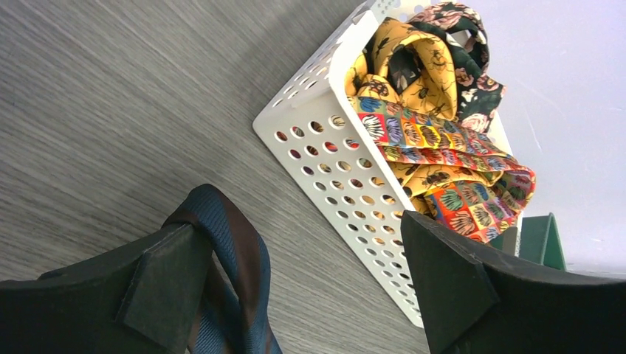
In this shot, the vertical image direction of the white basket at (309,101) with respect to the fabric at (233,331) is up.
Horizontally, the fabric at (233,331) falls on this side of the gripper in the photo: left
